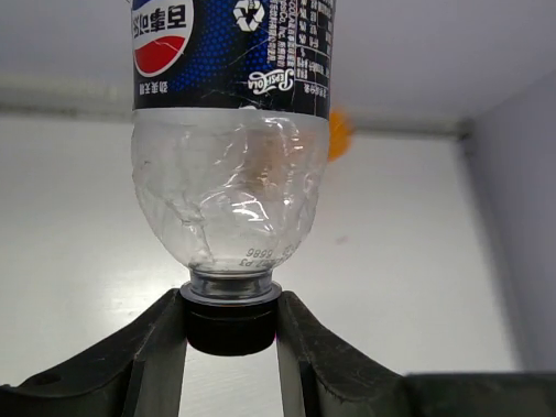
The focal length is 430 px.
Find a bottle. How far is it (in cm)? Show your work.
Position in the image: (229, 151)
Opposite edges: (132, 142), (327, 143)
Size in pixels = √((327 − 132)² + (143 − 142)²) = 195 px
True size ≈ 5.2 cm
Distance from the camera = focal length × true size ÷ size in pixels = 430 × 5.2 ÷ 195 = 11.5 cm
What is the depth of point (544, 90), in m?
0.572
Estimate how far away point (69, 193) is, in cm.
38.5
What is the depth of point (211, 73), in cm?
9.9
